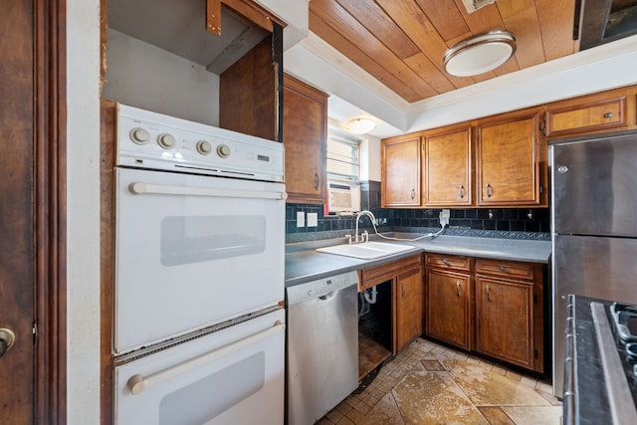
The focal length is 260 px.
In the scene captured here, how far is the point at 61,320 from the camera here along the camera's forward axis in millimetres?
668

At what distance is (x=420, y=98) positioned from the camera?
2.54 meters

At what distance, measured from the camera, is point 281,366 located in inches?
45.2

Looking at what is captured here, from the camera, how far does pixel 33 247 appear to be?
64cm

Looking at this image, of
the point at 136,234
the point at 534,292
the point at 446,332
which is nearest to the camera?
the point at 136,234

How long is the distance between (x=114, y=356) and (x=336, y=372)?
3.66 ft

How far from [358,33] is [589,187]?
168cm

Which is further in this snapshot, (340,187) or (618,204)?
(340,187)

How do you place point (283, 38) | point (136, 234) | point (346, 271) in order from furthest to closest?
point (346, 271) → point (283, 38) → point (136, 234)

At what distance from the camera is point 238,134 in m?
1.01

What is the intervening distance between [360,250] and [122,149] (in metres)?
1.78

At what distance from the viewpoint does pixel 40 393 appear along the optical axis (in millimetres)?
647

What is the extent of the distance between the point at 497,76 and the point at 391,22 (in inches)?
48.1

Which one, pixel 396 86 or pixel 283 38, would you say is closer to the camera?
pixel 283 38

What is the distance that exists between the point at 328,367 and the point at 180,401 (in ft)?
2.61

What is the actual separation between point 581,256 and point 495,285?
0.56 metres

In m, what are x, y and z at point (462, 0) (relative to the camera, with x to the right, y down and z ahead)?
(0.76, -1.12, 1.36)

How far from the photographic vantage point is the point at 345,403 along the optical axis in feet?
5.27

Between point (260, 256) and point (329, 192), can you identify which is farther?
point (329, 192)

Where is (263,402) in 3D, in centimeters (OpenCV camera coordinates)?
(-23, 79, 107)

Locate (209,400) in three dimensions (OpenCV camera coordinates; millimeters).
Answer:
(-388, 670, 918)

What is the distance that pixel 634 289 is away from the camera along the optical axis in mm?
1438

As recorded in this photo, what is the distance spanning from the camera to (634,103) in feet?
5.64
